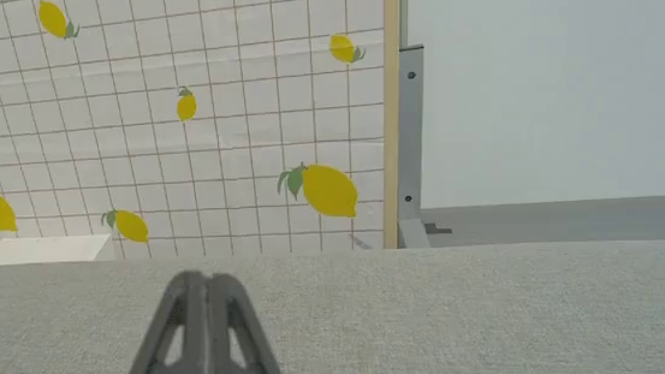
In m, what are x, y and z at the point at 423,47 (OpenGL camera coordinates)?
(0.136, 0.218, -1.019)

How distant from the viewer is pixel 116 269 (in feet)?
1.392

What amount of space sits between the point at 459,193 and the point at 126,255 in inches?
23.01

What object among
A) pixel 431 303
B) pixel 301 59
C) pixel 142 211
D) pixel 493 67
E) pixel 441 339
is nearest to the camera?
pixel 441 339

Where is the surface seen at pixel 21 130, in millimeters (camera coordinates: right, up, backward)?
(-487, 95, -874)

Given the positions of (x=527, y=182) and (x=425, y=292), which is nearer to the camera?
(x=425, y=292)

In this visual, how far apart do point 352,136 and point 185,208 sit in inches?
10.98

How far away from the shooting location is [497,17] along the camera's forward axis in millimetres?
1004

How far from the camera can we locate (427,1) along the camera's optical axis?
0.993 meters

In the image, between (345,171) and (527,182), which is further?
(527,182)

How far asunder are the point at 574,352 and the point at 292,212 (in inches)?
25.00

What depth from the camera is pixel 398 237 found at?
941 millimetres

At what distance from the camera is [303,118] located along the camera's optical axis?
875 mm

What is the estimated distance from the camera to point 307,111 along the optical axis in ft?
2.859

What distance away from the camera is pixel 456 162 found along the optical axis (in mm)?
1095

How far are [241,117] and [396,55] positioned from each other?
0.223 metres

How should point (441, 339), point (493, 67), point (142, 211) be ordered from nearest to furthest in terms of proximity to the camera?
point (441, 339), point (142, 211), point (493, 67)

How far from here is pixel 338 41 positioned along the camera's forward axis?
835 millimetres

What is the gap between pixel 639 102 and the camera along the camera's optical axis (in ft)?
3.472

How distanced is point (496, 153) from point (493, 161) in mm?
15

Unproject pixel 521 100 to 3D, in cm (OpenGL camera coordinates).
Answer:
(28.8, 13.4, -105.4)

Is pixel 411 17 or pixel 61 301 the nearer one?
pixel 61 301

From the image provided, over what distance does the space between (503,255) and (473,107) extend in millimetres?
660
